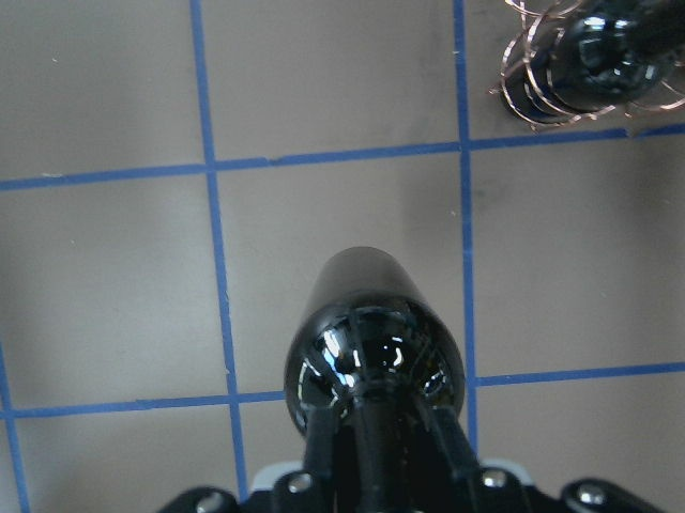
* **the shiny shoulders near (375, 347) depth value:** 17.5 centimetres.
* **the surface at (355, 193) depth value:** 48.0 centimetres.
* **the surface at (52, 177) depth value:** 48.2 centimetres.
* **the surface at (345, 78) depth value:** 46.5 centimetres.
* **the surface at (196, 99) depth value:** 47.0 centimetres.
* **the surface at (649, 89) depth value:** 31.2 centimetres.
